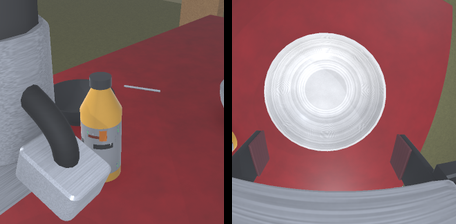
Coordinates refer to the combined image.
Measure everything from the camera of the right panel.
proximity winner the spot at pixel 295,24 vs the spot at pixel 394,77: spot at pixel 295,24
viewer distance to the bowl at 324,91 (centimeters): 21.3
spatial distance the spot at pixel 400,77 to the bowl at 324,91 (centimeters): 12.0
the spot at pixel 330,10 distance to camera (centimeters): 17.4
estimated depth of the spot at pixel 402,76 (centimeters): 21.5
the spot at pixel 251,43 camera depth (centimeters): 17.9
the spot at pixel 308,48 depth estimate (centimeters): 17.0
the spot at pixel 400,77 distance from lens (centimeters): 21.6
